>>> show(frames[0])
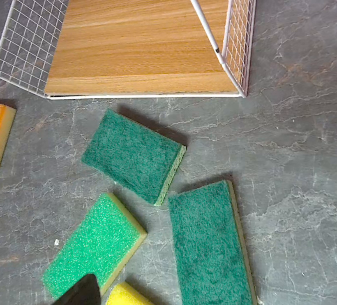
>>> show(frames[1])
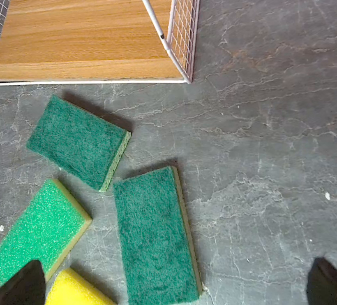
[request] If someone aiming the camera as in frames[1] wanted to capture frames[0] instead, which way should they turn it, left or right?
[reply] left
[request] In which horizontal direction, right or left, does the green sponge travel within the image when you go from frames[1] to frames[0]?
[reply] right
